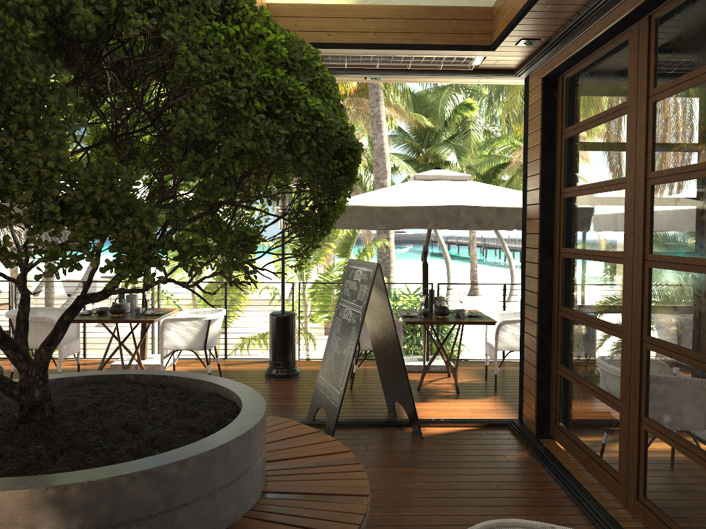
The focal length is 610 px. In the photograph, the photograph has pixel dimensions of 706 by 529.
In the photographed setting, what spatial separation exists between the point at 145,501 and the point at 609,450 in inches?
117

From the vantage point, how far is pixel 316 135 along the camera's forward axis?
7.00 feet

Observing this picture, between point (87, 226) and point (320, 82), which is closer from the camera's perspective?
point (87, 226)

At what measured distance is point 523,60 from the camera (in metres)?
4.75

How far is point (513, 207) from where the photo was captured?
540cm

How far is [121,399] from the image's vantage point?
2.84m

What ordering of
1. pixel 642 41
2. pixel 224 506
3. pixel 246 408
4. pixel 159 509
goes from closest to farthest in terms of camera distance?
1. pixel 159 509
2. pixel 224 506
3. pixel 246 408
4. pixel 642 41

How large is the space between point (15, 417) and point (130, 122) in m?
1.85

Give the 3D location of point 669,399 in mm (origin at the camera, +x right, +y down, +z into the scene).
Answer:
(1631, 756, 3155)

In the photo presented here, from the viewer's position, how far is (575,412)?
4.40 meters

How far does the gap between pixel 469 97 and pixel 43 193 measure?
114ft

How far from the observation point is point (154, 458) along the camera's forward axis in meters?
2.11

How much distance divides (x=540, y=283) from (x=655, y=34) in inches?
81.5

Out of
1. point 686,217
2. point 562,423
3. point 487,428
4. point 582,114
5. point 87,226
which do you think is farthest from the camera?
point 487,428

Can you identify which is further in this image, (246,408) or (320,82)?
(246,408)

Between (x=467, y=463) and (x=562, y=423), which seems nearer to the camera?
(x=467, y=463)

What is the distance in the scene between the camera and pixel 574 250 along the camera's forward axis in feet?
14.4

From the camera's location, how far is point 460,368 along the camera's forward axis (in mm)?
7314

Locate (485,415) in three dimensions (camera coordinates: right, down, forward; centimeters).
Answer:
(119, 145, 548)

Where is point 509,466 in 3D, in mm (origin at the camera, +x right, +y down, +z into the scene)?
(1091, 1496, 4272)

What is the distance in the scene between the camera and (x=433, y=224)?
212 inches

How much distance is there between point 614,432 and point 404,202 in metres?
2.56

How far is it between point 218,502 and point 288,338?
14.8 ft
